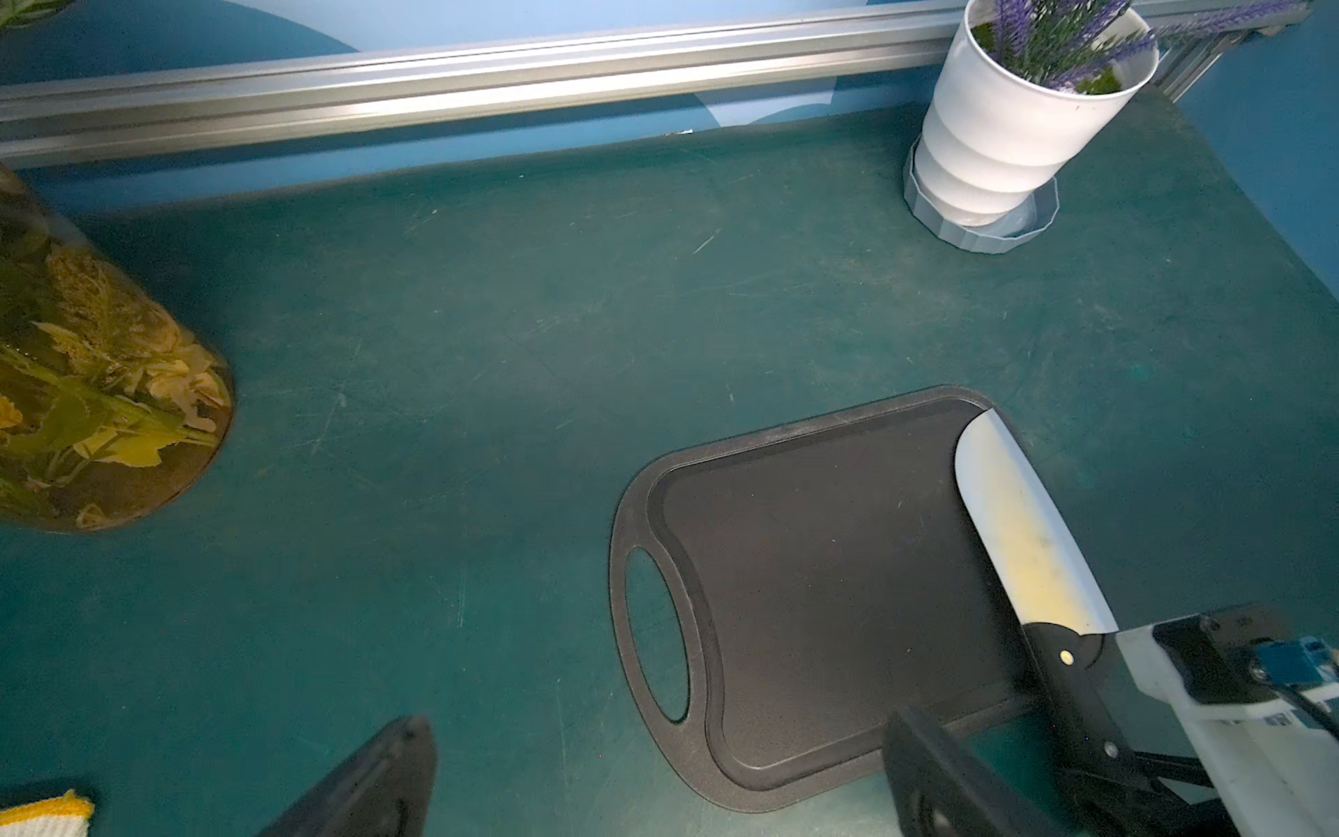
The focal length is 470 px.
Estimate how far from the lens the black cutting board is. I need it in millimeters. Tell me briefly.
Measured from the camera, the black cutting board is 306 millimeters away.

To pick up the black cutting board, how wide is it across? I need it in millimeters. Tell me briefly.
The black cutting board measures 246 millimeters across.

